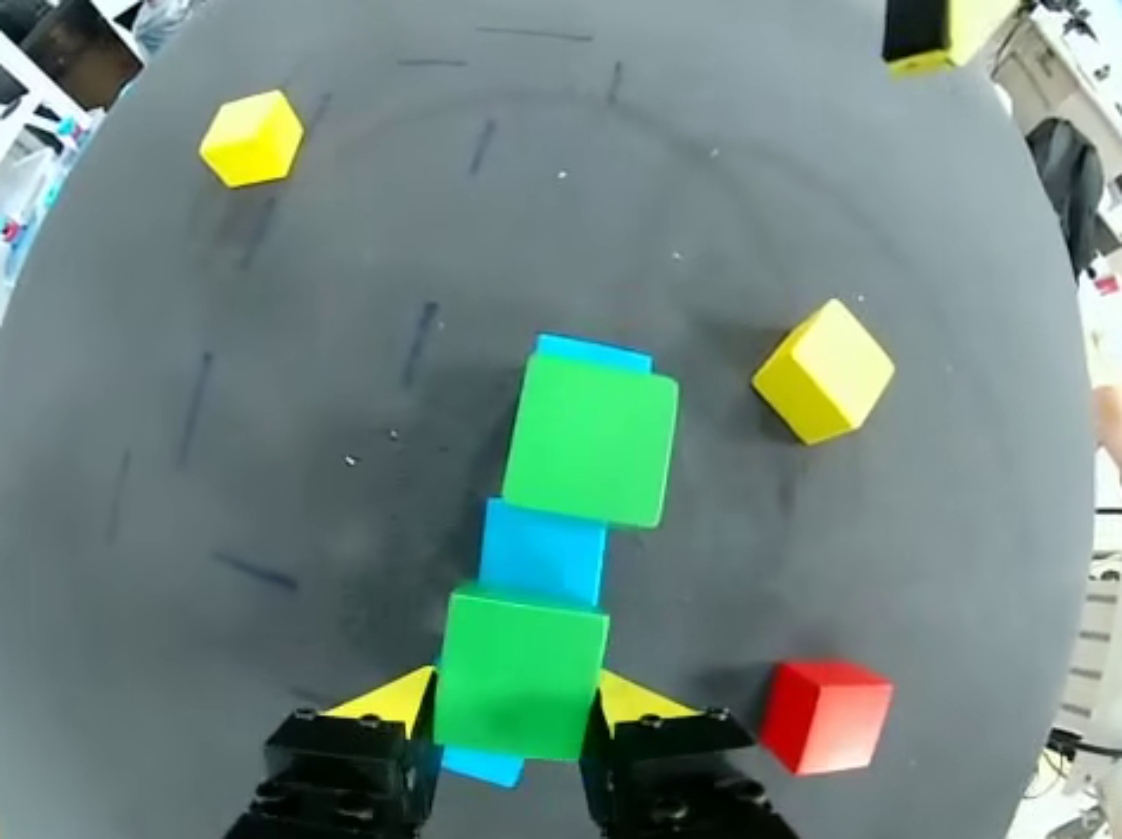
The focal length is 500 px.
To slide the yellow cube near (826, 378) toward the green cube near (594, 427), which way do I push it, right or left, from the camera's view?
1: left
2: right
1
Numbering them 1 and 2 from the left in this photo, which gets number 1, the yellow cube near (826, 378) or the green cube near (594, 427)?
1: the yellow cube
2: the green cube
2
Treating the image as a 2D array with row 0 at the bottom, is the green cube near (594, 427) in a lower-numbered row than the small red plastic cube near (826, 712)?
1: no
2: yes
1
